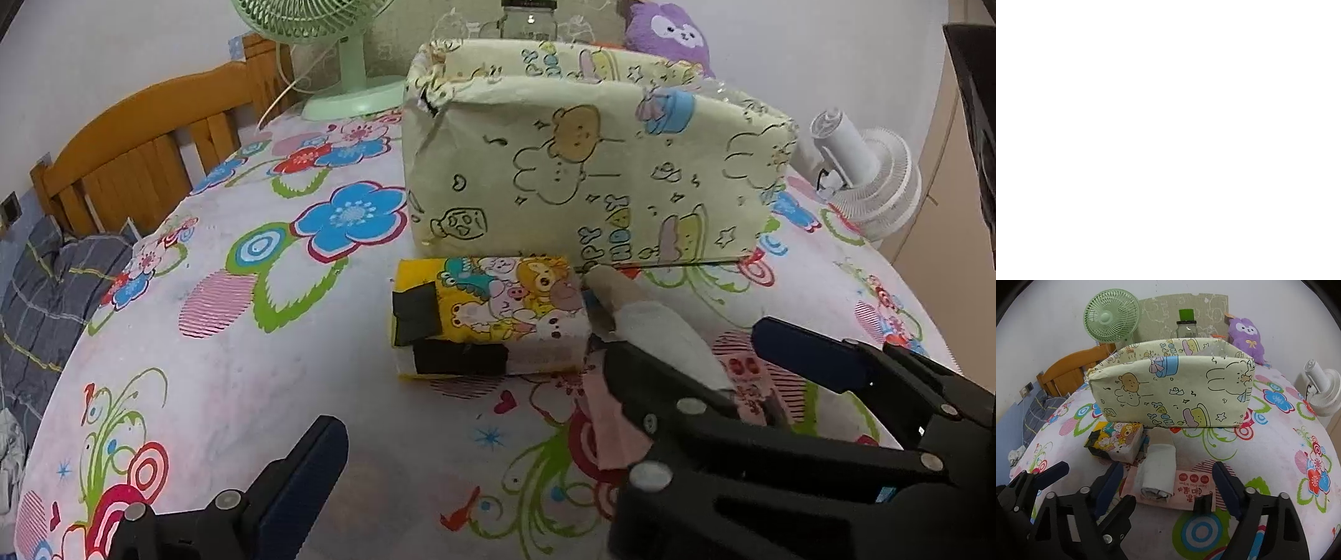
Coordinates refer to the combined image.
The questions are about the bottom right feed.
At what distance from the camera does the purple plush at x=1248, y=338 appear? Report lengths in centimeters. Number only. 32.6
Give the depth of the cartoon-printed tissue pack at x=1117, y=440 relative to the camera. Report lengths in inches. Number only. 5.9
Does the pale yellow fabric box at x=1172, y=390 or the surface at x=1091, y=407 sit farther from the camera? surface at x=1091, y=407
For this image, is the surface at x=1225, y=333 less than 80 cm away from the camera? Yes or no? yes
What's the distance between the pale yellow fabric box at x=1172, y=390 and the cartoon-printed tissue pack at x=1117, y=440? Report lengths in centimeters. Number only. 8.6
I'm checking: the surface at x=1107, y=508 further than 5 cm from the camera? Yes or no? yes
